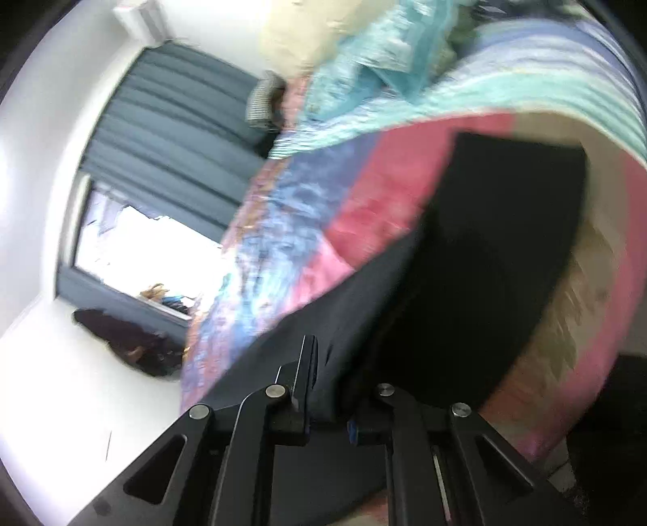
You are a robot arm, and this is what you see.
Depth of the bedspread at (377, 201) from the viewer? A rough figure will do.

271 millimetres

Find the black pants. Give the pixel, then the depth in millimetres.

(485, 259), 128 millimetres

Roughly how far is the surface at (286, 442) from the surface at (529, 356) in the actual scene? A rough figure will do.

126 millimetres

